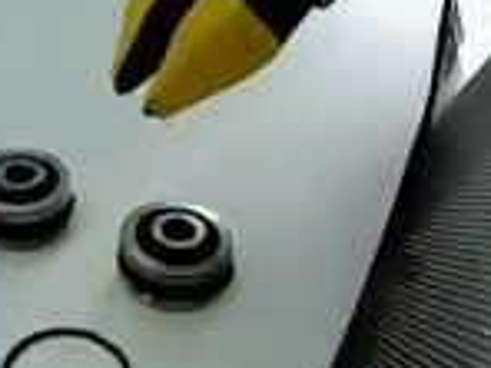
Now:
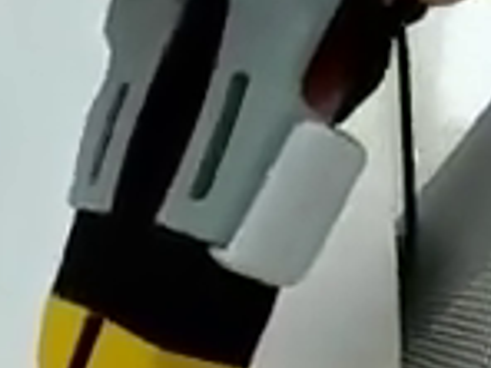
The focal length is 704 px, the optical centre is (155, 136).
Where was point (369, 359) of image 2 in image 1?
[376, 186]
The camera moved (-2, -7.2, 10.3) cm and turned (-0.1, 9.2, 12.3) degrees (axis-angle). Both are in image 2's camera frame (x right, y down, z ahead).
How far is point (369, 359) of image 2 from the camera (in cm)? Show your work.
Match in image 1: (376, 186)
Lens distortion: too large to triangulate
Depth ~ 22.9 cm
